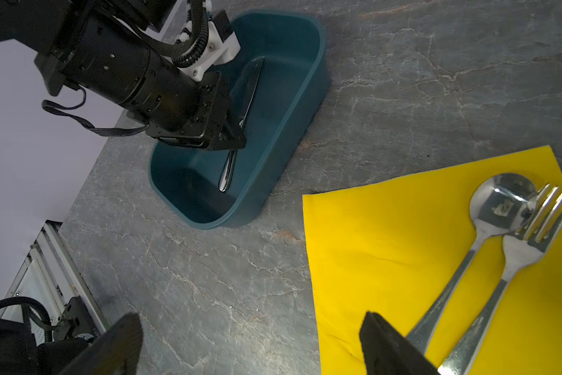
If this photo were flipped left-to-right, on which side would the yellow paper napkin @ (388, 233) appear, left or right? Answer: left
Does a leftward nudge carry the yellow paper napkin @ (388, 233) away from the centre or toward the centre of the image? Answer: toward the centre
